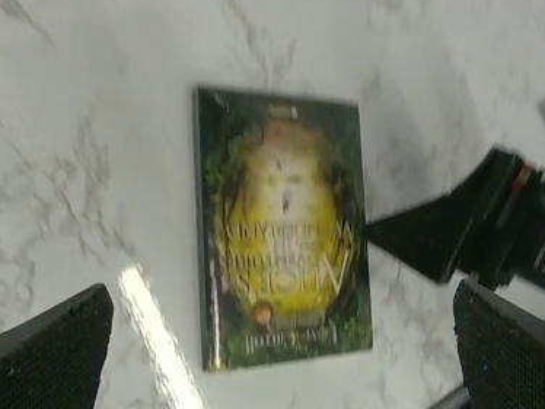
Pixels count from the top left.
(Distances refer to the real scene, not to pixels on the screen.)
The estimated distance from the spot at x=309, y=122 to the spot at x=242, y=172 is eight centimetres.
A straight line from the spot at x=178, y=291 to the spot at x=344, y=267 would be fourteen centimetres long.
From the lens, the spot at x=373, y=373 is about fifty centimetres away.
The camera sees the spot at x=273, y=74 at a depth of forty-nine centimetres.
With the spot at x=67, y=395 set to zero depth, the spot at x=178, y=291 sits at thirty centimetres.
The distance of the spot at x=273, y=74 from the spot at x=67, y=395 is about forty centimetres.
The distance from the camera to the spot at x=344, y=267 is forty-eight centimetres.
